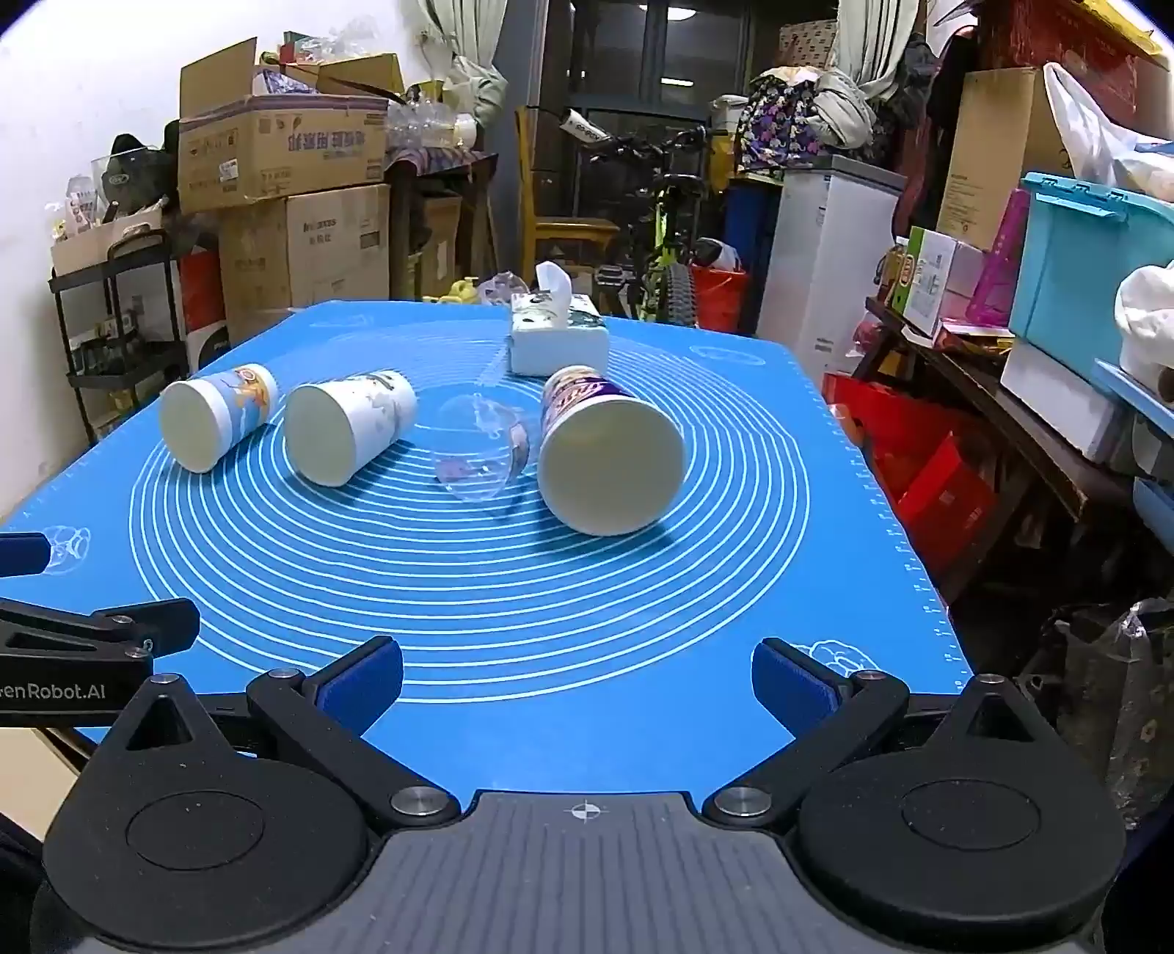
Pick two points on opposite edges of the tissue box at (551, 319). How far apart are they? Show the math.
Physical size: about 8.5 cm
Endpoints: (510, 319), (601, 319)
Size in the image = 601 - 510 = 91 px
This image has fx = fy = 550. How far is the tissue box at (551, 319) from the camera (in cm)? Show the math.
Depth = focal length * physical size / size in the image = 550 * 8.5 / 91 = 51.4 cm
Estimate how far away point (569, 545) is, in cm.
30.7
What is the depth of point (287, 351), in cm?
54.4
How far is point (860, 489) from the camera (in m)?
0.389
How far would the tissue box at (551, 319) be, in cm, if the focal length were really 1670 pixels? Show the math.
Depth = focal length * physical size / size in the image = 1670 * 8.5 / 91 = 156.0 cm
